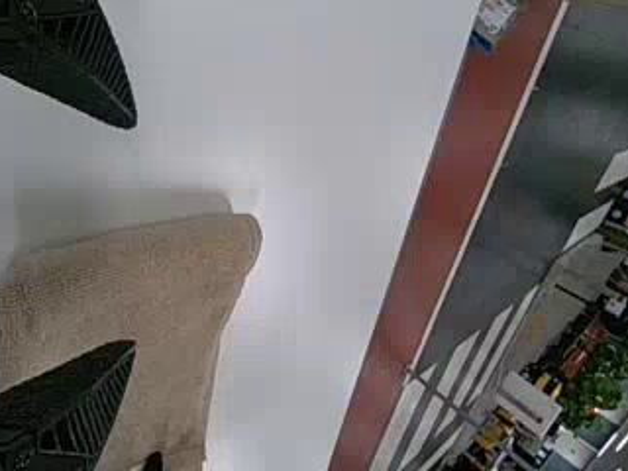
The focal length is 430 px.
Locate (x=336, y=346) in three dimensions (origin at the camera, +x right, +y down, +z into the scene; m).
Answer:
(0.031, 0.151, 0.582)

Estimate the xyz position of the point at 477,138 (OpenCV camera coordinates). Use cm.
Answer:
(98.6, -58.6, 257.3)

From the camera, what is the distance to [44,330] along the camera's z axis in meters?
0.268

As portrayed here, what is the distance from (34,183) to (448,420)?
6.560 metres

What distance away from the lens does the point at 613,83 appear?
13.001ft

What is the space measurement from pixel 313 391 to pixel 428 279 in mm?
2630

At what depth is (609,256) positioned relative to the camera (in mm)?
8558

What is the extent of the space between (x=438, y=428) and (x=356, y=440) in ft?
8.505

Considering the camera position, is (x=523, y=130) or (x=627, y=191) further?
(x=627, y=191)

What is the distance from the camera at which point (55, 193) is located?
0.778 feet

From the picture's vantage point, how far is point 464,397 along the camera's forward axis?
19.188ft

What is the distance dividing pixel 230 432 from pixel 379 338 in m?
2.590

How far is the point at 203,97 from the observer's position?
0.895 feet

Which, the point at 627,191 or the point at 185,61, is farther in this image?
the point at 627,191

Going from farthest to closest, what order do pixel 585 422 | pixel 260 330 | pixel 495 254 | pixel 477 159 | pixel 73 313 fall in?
pixel 585 422 > pixel 495 254 > pixel 477 159 > pixel 260 330 > pixel 73 313

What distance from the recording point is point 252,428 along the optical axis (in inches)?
21.00

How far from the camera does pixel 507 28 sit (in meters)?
1.840
